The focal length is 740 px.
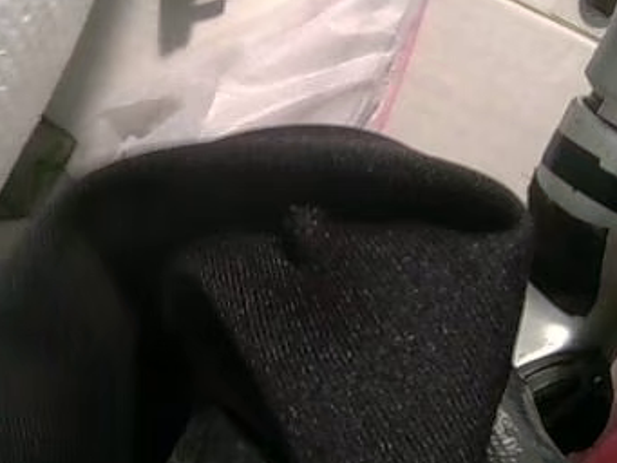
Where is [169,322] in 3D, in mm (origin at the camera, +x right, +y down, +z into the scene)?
(-15, 10, 77)

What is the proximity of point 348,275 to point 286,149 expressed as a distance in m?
0.02

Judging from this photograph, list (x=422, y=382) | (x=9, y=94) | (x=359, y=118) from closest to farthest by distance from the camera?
(x=422, y=382) < (x=9, y=94) < (x=359, y=118)

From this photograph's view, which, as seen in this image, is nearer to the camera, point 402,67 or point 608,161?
point 608,161

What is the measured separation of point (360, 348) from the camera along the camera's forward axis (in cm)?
6.5

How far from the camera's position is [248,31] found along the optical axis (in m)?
0.49

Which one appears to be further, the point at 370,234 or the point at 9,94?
the point at 9,94

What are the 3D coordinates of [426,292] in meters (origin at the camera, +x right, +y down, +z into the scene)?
(0.011, 0.006, 0.068)

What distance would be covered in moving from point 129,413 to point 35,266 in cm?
1.9

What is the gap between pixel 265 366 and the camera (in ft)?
0.22

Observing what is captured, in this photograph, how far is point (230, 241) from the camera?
0.07m

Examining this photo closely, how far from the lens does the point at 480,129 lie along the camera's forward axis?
50.1 cm

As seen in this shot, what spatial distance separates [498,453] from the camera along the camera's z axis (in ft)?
0.21

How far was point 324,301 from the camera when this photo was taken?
0.222 feet

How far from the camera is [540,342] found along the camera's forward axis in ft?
0.89

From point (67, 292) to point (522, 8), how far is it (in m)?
0.44

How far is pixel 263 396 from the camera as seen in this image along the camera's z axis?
6.5 centimetres

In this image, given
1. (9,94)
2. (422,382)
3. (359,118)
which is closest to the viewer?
(422,382)

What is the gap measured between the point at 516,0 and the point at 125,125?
27.8cm

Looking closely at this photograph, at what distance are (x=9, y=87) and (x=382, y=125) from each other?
0.995 feet

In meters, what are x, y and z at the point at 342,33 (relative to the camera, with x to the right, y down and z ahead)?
(0.020, -0.120, 0.448)

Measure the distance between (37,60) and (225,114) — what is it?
0.692 feet

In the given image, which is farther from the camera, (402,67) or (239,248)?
(402,67)
